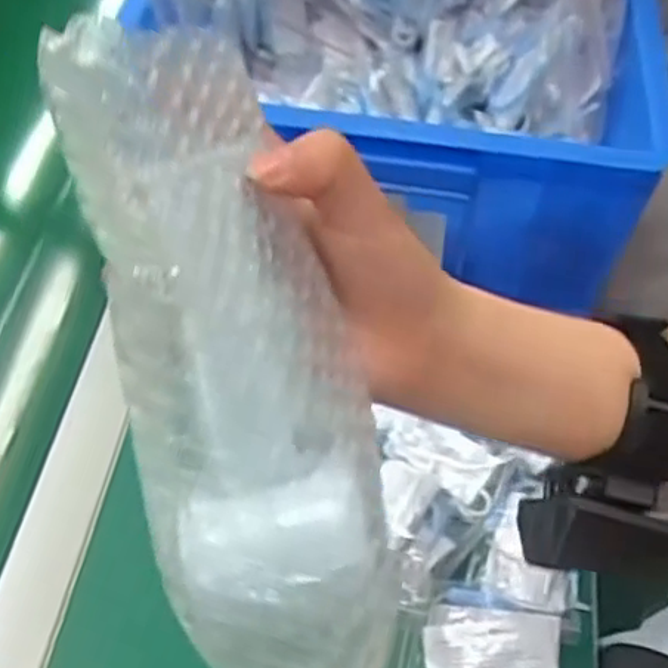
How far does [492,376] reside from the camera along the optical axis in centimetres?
31.6

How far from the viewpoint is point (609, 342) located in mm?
334

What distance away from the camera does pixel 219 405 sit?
22.5cm

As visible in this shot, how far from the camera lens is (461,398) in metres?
0.313

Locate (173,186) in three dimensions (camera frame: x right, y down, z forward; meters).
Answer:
(-0.038, -0.035, 0.208)

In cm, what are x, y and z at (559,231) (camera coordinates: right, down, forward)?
(15.3, -7.0, 59.1)

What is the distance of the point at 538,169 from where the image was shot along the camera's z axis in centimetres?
50.9

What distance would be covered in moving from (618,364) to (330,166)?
5.77 inches

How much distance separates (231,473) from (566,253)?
0.430 meters

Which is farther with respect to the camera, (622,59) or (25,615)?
(622,59)

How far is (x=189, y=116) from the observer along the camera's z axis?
0.223m

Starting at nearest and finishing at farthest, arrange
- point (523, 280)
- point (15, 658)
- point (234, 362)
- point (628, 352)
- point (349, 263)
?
1. point (234, 362)
2. point (349, 263)
3. point (628, 352)
4. point (15, 658)
5. point (523, 280)

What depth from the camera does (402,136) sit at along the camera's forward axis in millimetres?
494

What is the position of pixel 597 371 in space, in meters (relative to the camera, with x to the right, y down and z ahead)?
(0.100, 0.014, 0.330)

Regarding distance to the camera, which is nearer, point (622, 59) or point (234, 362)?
point (234, 362)

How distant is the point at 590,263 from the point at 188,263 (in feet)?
1.502

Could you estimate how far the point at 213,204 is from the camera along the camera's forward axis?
0.222 meters

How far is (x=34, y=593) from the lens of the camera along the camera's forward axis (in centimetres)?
48.1

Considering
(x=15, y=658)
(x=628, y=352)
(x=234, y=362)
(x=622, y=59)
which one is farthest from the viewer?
(x=622, y=59)

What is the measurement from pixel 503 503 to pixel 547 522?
18.3 centimetres

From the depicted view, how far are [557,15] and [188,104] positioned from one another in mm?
446

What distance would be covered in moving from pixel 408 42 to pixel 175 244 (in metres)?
0.498

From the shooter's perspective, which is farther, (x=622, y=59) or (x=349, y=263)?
(x=622, y=59)
